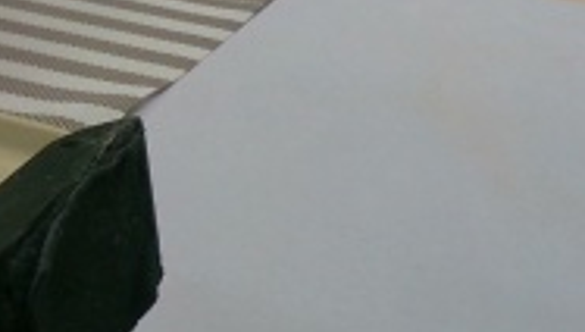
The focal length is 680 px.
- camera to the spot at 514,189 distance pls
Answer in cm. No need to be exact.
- 23 centimeters
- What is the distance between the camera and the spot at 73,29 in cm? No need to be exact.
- 33 centimeters
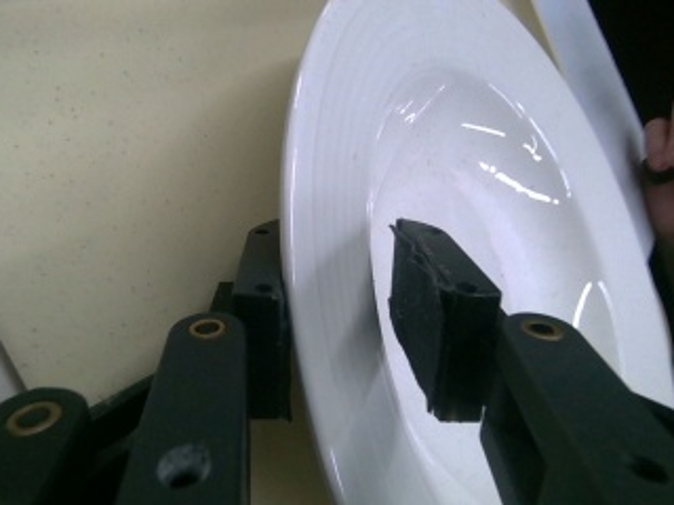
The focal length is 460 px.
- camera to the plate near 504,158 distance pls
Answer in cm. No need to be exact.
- 19 centimeters
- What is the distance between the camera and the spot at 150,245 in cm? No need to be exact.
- 10 centimeters
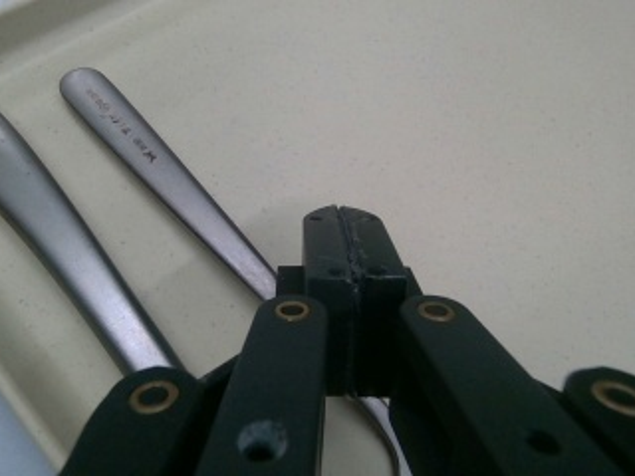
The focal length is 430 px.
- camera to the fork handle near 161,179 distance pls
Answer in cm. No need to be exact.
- 11 centimeters
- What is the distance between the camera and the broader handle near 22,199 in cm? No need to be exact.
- 10 centimeters
